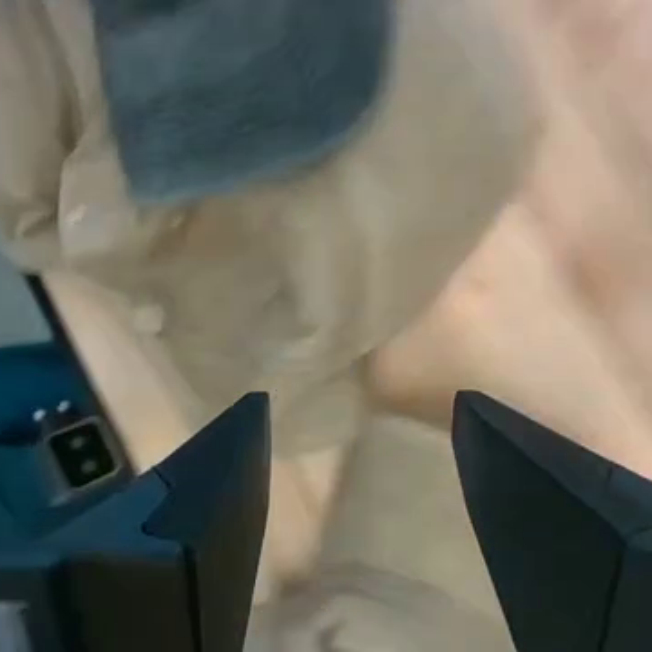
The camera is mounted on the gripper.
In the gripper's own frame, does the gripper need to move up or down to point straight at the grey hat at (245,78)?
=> Up
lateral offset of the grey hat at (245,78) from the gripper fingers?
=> Left: 0.038 m
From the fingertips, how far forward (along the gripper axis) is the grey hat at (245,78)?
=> 0.143 m
